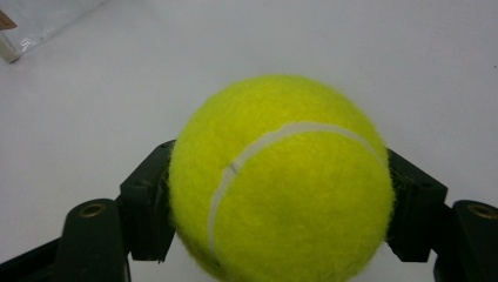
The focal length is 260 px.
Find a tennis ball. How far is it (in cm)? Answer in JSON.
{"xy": [282, 195], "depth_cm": 5.6}
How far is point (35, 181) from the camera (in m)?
0.192
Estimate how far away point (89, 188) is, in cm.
18.8
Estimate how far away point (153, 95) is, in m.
0.211
